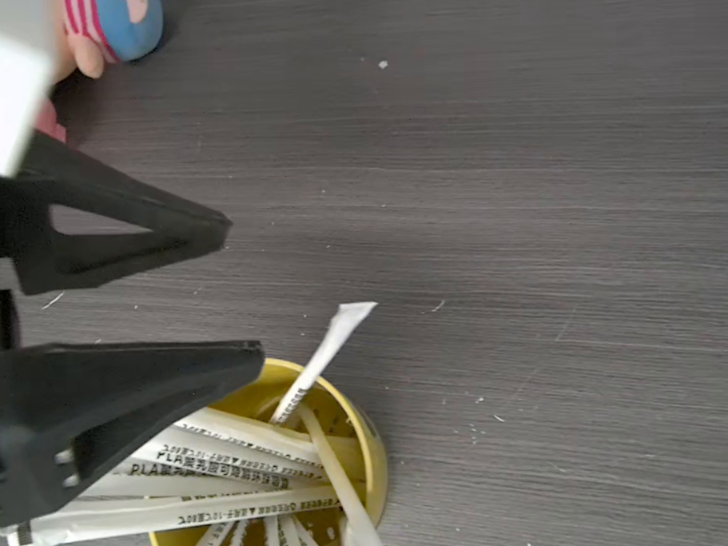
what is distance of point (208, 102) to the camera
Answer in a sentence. The estimated depth of point (208, 102) from the camera is 50.2 centimeters.
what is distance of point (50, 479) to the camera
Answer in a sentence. The estimated depth of point (50, 479) from the camera is 14.2 centimeters.
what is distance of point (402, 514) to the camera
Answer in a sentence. The estimated depth of point (402, 514) from the camera is 38.0 centimeters.
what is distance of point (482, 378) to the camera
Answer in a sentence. The estimated depth of point (482, 378) from the camera is 39.9 centimeters.
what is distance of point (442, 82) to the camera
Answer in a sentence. The estimated depth of point (442, 82) from the camera is 47.2 centimeters.
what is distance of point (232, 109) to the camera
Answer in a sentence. The estimated depth of point (232, 109) from the camera is 49.6 centimeters.
